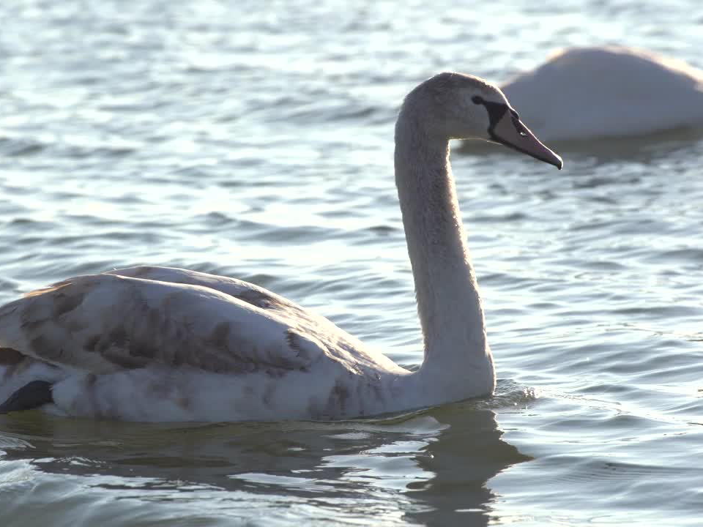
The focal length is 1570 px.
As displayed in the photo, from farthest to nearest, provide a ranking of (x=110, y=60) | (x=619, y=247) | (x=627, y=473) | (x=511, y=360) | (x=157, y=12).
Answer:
(x=157, y=12), (x=110, y=60), (x=619, y=247), (x=511, y=360), (x=627, y=473)

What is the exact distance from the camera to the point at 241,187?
40.8 ft

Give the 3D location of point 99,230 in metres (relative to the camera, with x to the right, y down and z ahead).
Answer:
(-1.79, -0.24, 11.06)

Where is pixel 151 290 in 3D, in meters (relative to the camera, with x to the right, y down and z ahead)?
(-0.90, 0.12, 6.99)

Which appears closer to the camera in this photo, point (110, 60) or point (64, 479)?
point (64, 479)

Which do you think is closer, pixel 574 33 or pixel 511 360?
pixel 511 360

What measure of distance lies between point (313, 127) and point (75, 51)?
6.23m

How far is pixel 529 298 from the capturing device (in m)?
9.23

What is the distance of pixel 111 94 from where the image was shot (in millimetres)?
16830

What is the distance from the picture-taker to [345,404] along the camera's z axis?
22.8ft

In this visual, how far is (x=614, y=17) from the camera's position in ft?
67.8

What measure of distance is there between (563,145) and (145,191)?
12.5 ft

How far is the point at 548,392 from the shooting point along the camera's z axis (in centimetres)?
747

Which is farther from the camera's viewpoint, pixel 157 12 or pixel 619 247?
pixel 157 12

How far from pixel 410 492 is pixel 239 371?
3.77 feet

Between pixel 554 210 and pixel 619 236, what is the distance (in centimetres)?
100

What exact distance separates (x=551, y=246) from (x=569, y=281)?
3.16 feet

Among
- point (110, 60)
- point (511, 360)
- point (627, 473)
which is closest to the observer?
point (627, 473)

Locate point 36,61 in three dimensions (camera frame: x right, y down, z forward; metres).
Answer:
(-3.92, -2.52, 19.41)

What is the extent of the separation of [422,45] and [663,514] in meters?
13.8

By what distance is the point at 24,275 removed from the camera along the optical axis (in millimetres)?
9996

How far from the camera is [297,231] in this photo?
1095 cm

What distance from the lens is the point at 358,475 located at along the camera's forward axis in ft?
20.7
